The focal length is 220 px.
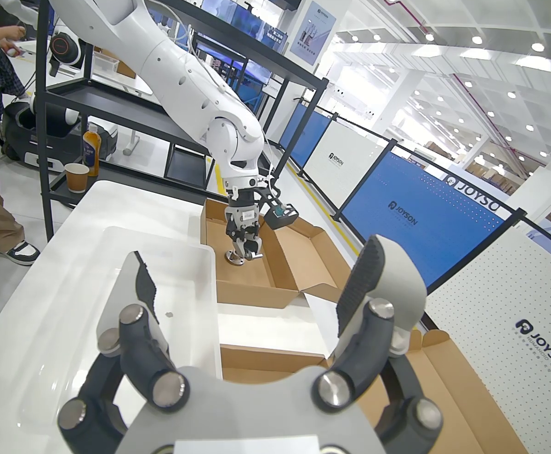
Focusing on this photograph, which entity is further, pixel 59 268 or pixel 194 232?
pixel 194 232

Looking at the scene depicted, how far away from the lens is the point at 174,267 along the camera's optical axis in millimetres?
443

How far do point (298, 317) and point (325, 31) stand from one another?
3.103m

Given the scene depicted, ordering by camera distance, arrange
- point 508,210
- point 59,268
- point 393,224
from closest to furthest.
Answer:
point 59,268, point 508,210, point 393,224

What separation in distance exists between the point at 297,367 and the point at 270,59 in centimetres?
76.9

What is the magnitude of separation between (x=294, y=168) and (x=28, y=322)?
10.526ft

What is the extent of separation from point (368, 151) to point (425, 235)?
3.375ft

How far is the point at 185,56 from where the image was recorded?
0.350m

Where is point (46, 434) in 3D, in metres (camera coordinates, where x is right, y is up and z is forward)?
(-0.246, -0.226, 0.199)

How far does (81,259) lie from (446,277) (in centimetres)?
224.1

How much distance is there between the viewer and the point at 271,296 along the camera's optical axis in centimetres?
47.5

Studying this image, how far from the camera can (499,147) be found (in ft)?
15.895

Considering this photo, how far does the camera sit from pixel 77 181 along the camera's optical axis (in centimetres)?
67.3

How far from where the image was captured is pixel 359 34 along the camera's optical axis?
4.586 metres

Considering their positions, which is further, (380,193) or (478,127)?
(478,127)

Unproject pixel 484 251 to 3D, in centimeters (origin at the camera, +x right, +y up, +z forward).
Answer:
(154.0, -18.5, 161.4)

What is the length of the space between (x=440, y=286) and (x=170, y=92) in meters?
2.185

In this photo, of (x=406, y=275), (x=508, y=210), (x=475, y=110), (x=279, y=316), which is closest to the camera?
(x=406, y=275)

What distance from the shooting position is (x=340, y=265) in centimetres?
67.7

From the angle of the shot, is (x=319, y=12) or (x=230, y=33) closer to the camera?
(x=230, y=33)

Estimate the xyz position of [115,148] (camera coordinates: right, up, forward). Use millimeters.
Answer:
(-978, 482, 1267)

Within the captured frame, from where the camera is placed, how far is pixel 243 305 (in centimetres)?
46.3

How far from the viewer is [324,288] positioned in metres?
0.570
